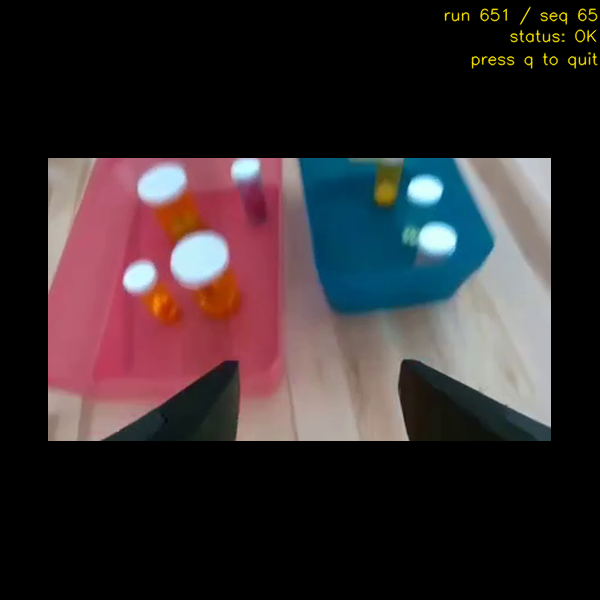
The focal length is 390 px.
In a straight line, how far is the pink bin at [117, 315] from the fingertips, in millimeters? 296mm
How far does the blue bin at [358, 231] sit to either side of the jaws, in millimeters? right 74mm
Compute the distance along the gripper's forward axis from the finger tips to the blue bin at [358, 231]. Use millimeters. 283mm
